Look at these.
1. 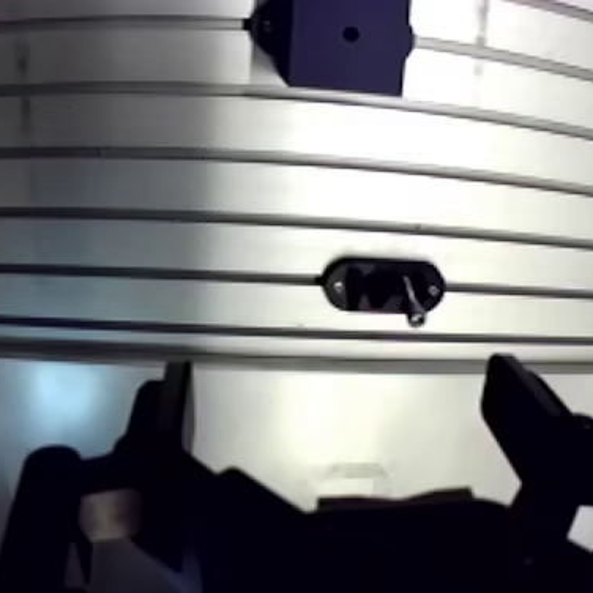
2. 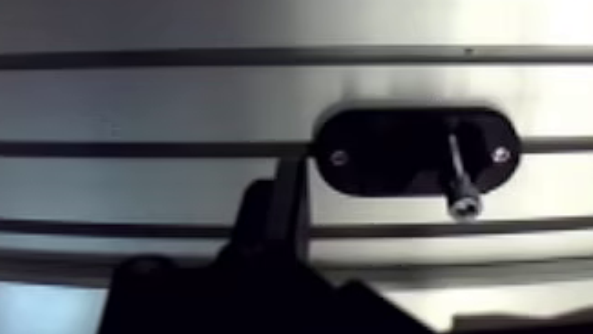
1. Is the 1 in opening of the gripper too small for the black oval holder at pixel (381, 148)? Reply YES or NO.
YES
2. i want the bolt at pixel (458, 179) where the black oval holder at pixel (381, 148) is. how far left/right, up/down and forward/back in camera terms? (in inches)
left 1.4 / up 0.5 / forward 1.0
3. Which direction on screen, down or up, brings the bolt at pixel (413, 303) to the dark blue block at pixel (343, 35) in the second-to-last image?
up
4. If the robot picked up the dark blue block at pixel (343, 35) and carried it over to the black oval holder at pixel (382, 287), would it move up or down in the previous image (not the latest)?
down
